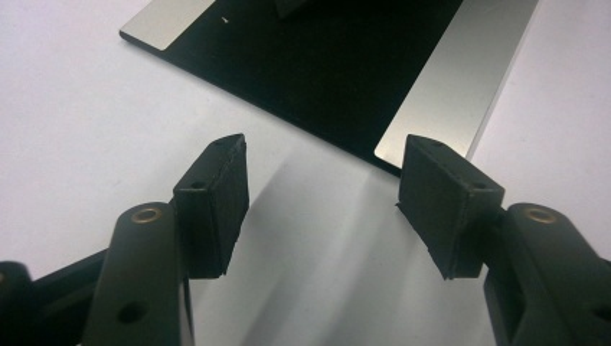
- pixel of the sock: Not visible
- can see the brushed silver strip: Yes
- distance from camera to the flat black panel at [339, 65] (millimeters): 135
